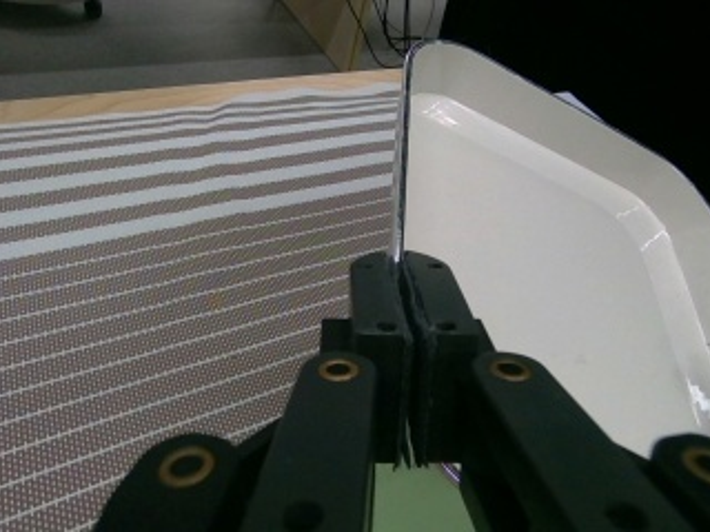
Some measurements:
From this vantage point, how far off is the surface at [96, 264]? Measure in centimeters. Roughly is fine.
25 cm.

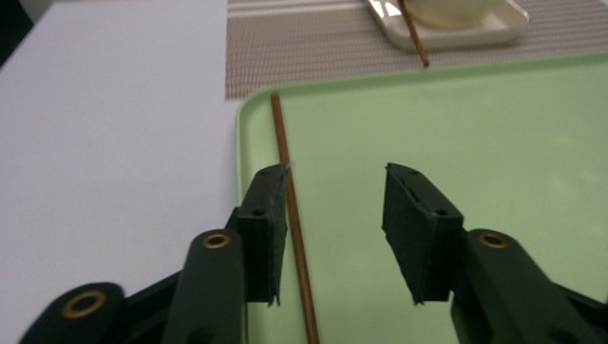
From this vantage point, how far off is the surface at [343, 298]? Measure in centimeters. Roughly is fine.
16 cm.

